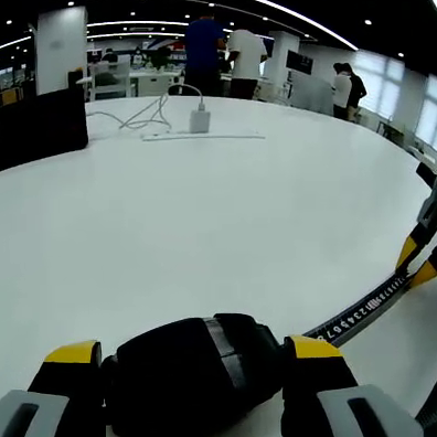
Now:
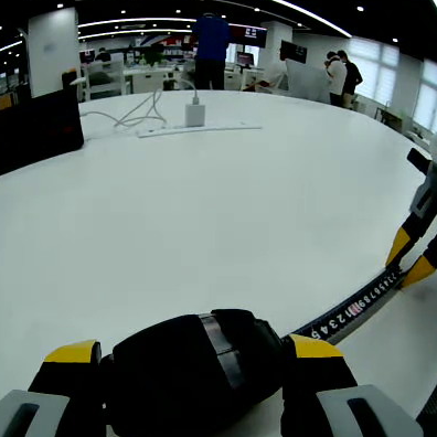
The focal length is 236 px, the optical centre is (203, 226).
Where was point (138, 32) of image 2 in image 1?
[146, 35]
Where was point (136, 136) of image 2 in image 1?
[140, 139]
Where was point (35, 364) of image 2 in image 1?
[34, 364]
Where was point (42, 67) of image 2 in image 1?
[49, 64]
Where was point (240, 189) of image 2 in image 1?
[243, 197]
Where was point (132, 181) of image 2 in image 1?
[136, 184]
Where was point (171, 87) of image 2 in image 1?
[177, 92]
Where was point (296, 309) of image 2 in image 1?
[295, 318]
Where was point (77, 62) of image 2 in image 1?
[84, 61]
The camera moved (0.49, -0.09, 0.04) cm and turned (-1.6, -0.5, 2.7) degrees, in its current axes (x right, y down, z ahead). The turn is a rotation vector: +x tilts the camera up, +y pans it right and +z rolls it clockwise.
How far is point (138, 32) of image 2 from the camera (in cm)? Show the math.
Same point in image 1: (146, 35)
Lens distortion: too large to triangulate
Depth by eye ≈ 436.5 cm
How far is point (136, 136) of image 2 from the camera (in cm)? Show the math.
Same point in image 1: (140, 139)
Lens distortion: too large to triangulate
Depth by eye ≈ 44.1 cm
